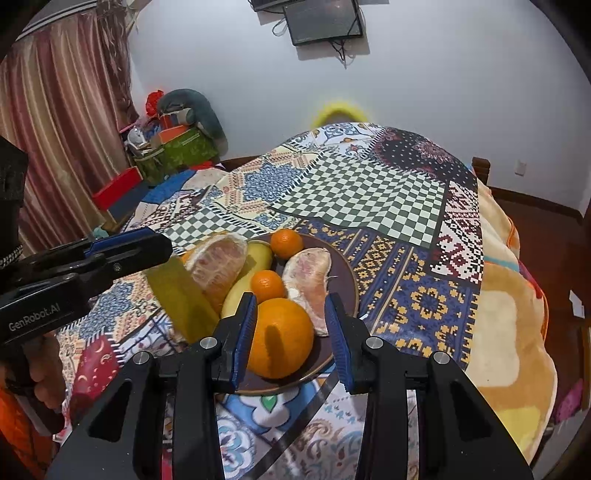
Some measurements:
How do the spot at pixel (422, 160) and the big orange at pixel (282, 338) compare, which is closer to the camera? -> The big orange at pixel (282, 338).
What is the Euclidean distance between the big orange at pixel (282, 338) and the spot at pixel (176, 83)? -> 2016 millimetres.
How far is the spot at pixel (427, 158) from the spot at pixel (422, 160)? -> 11 millimetres.
